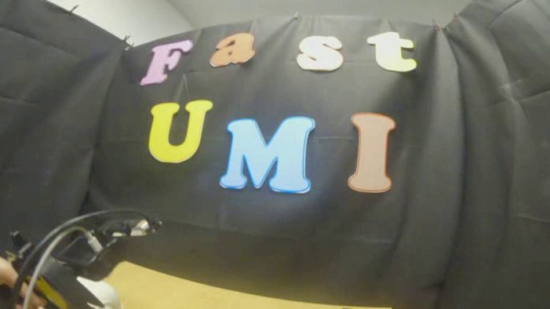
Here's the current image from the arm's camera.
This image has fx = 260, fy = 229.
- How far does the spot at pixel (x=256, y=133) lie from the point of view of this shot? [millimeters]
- 873mm
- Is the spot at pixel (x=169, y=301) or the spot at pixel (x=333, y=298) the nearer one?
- the spot at pixel (x=169, y=301)
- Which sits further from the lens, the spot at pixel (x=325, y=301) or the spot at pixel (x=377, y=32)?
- the spot at pixel (x=377, y=32)
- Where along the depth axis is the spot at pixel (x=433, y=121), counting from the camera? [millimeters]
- 730mm
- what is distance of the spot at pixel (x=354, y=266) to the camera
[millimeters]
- 679mm
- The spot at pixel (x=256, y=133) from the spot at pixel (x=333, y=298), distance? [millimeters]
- 685mm
